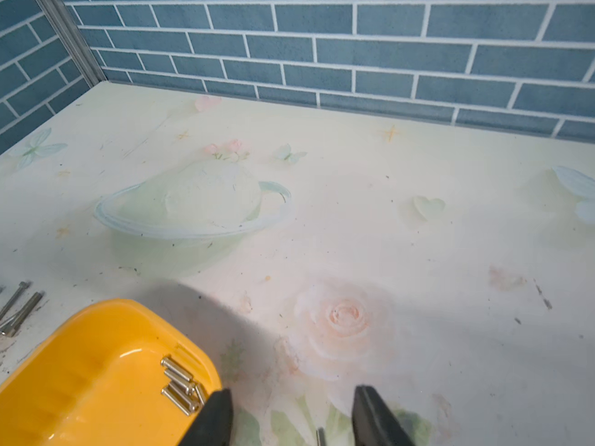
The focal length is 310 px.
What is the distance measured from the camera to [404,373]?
0.258 m

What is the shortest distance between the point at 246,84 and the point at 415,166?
0.352 metres

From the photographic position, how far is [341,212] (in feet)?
1.225

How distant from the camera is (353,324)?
0.287 m

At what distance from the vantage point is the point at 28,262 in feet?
1.238

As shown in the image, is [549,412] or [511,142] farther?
[511,142]

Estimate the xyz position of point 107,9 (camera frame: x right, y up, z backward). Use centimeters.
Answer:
(-37.0, 38.7, -58.4)

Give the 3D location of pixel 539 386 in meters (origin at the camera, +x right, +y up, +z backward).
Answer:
(0.187, -0.118, -0.245)

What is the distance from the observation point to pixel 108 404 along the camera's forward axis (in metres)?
0.261

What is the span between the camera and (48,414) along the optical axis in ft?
0.805

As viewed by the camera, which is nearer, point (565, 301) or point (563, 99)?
point (565, 301)

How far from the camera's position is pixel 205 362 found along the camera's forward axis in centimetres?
21.1

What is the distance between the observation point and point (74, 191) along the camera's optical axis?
1.496 feet

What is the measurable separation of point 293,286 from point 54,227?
35.2cm

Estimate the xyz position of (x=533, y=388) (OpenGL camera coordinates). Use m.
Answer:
(0.182, -0.120, -0.244)

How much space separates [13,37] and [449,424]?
34.20 inches

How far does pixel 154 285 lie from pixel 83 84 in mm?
615

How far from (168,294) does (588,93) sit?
541 millimetres

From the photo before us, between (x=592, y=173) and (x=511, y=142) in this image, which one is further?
(x=511, y=142)

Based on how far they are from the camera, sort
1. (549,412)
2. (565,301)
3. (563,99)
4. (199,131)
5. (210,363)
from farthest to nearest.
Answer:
(199,131) → (563,99) → (565,301) → (549,412) → (210,363)

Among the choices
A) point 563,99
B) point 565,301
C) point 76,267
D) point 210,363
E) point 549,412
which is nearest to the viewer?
point 210,363

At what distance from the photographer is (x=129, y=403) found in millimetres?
259

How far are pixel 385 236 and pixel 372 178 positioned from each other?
0.293 feet
